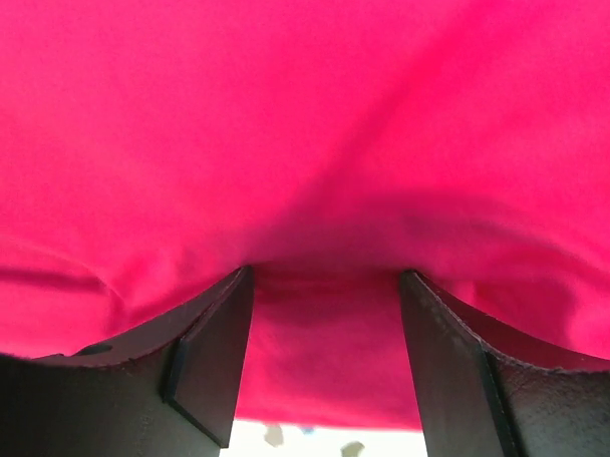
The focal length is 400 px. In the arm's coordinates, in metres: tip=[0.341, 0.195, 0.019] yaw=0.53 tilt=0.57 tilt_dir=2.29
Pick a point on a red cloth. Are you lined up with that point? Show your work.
Red cloth: pixel (333, 138)
Going straight down, the gripper lands at: (327, 271)
Error right in the picture ≈ 0.003 m
Error up in the picture ≈ 0.052 m
Picture right, in the arm's axes = (cos(yaw), sin(yaw)) = (cos(0.53), sin(0.53)) = (0.863, 0.506)
Picture up, in the arm's axes = (-sin(yaw), cos(yaw)) = (-0.506, 0.863)
Move = error right × picture right + error up × picture up = 0.003 × (0.863, 0.506) + 0.052 × (-0.506, 0.863) = (-0.024, 0.046) m
Target = tip + move = (0.341, 0.195) + (-0.024, 0.046) = (0.317, 0.241) m
Length of the move = √((-0.024)² + 0.046²) = 0.052 m
Lined up (within 0.02 m)? 0.052 ≥ 0.02, so no
